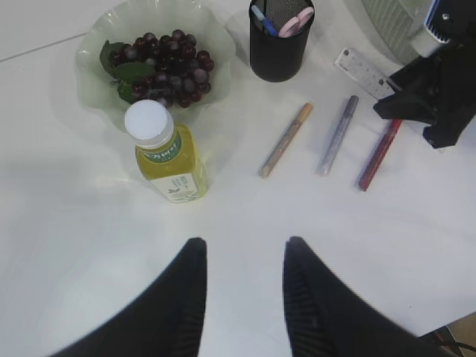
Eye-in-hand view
Query: If the gripper's shell got scuffed by the bottle located at (169, 163), which side, right or left in the camera's view, would the scuff least likely be on?
Result: right
Query: Which gripper side, left or right, should face away from the bottle located at (169, 163) for a sideways push, as the camera sees it?
Result: right
